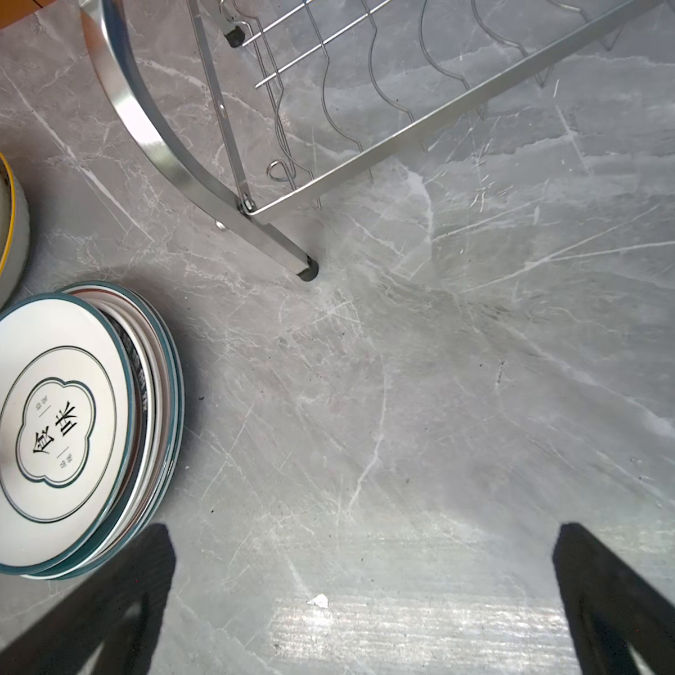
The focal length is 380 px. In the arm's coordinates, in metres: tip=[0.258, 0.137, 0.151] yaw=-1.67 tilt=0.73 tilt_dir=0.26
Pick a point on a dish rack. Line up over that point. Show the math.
Dish rack: pixel (244, 216)
Where the gripper would land: (444, 472)
Offset right in the picture ≈ -0.089 m
Offset up in the picture ≈ 0.127 m
Picture right, in the arm's axes = (cos(yaw), sin(yaw)) = (cos(-1.67), sin(-1.67)) = (-0.099, -0.995)
Picture up, in the arm's axes = (-sin(yaw), cos(yaw)) = (0.995, -0.099)
Move = offset right × picture right + offset up × picture up = -0.089 × (-0.099, -0.995) + 0.127 × (0.995, -0.099) = (0.135, 0.076) m
Target = tip + move = (0.258, 0.137) + (0.135, 0.076) = (0.393, 0.213) m
Length of the move = √(0.135² + 0.076²) = 0.155 m
Lined up to begin with (within 0.02 m)? 0.155 ≥ 0.02, so no
